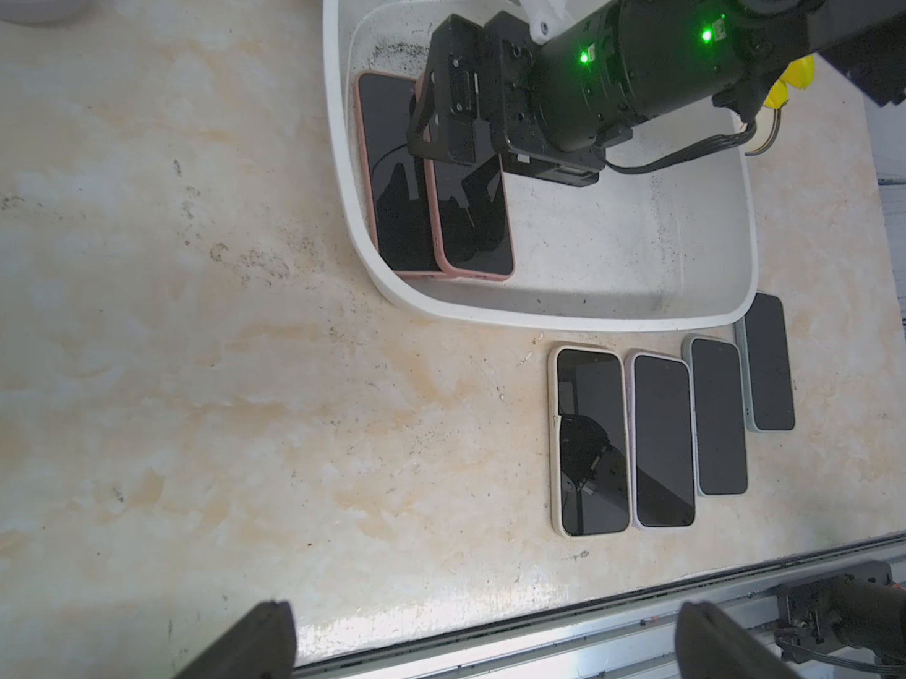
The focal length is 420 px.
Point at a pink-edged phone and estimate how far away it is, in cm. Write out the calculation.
Pixel: (398, 200)
Opposite edges: (374, 71), (416, 277)
Size in the image = √((416 - 374)² + (277 - 71)²) = 210 px
Actual size ≈ 14.6 cm
Depth = focal length × actual size / size in the image = 420 × 14.6 / 210 = 29.2 cm
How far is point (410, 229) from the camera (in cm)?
30.6
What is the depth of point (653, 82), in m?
0.195
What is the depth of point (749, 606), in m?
0.401
